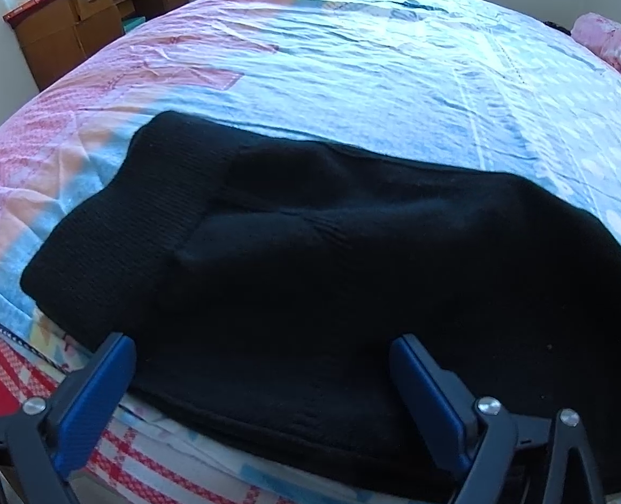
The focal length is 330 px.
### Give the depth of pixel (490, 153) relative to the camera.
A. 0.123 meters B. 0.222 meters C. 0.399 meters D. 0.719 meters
B

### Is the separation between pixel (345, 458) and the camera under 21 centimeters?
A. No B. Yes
B

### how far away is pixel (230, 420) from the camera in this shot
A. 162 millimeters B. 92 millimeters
B

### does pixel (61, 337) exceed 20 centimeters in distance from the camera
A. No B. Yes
A

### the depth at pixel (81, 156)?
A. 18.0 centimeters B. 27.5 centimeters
A

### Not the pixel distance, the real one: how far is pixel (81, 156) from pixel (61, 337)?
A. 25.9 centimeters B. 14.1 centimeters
B

